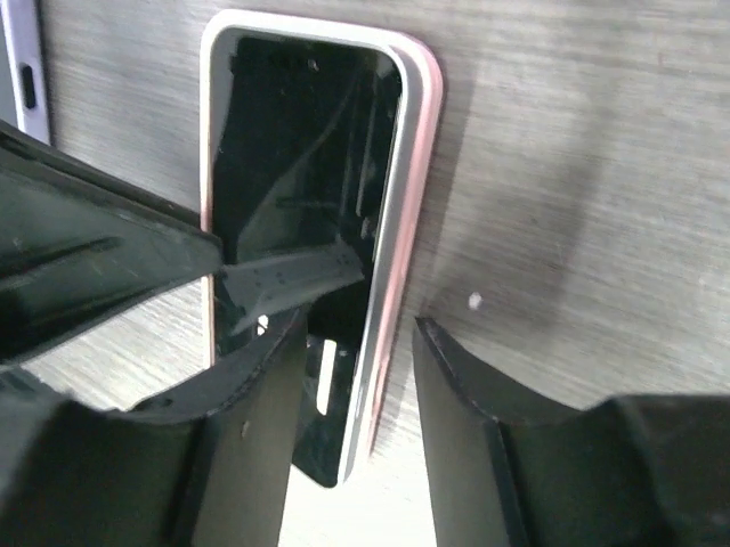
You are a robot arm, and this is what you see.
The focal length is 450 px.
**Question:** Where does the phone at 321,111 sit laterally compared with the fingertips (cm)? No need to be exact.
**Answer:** 1 centimeter left.

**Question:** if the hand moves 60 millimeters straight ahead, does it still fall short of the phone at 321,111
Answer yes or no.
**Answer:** No.

